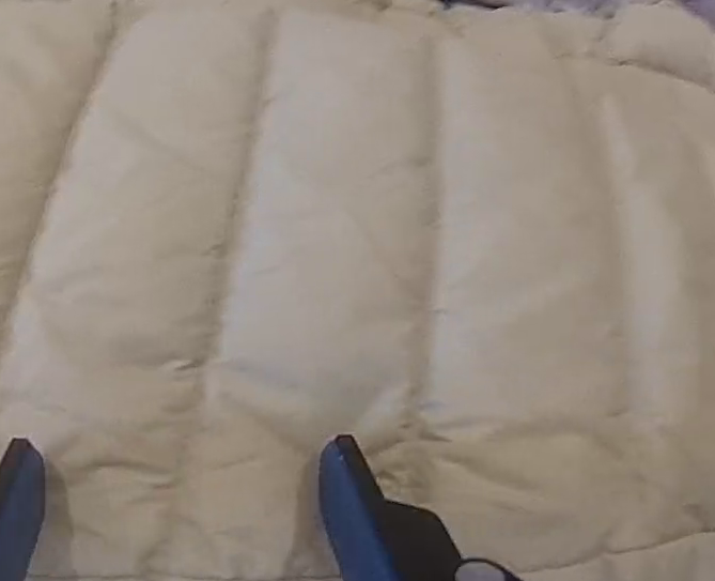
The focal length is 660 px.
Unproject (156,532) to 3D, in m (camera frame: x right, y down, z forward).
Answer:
(-0.036, 0.045, 0.112)

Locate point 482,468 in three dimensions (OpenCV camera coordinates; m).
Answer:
(0.026, 0.034, 0.126)

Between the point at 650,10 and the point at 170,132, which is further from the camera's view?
the point at 650,10

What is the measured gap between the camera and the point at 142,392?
0.121 m

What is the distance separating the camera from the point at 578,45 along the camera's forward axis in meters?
0.278

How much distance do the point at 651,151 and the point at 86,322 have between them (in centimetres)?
15.4

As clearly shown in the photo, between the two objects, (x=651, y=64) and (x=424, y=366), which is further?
(x=651, y=64)

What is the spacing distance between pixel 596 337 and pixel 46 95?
142mm

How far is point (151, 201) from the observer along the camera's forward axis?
0.136 m

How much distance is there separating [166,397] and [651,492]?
0.106 m

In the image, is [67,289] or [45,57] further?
[45,57]

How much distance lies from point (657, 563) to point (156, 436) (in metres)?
0.112

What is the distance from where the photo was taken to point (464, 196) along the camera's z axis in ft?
0.486

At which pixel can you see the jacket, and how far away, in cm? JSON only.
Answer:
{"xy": [295, 260], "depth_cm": 13.6}

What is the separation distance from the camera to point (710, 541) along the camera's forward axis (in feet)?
0.438

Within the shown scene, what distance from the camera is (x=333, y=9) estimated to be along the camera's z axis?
224 millimetres

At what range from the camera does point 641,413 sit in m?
0.136

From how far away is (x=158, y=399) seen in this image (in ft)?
0.396
